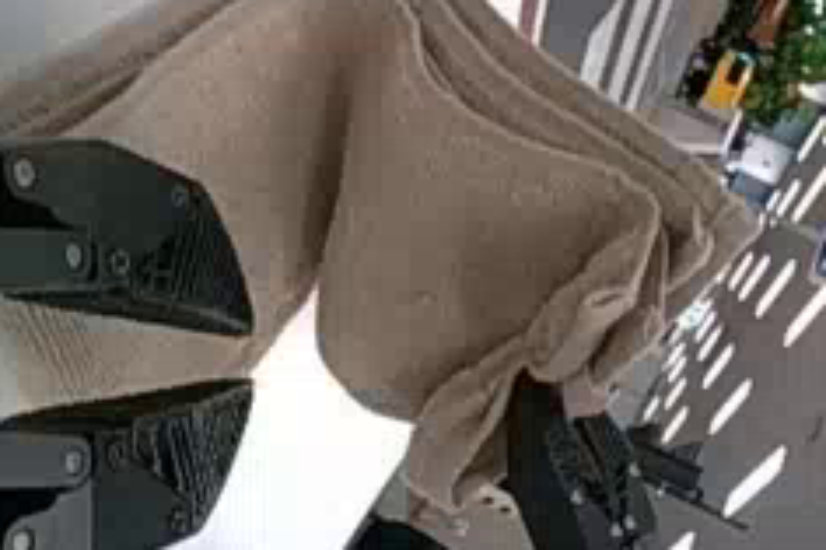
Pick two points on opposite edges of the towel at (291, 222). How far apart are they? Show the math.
Real size: about 18.0 cm
Edge pixels: (73, 49), (506, 393)
Apparent size = sqrt((506 - 73)^2 + (393 - 49)^2) = 553 px
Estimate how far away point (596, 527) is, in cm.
29.3
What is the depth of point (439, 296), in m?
0.30
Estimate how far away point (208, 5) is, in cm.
24.4
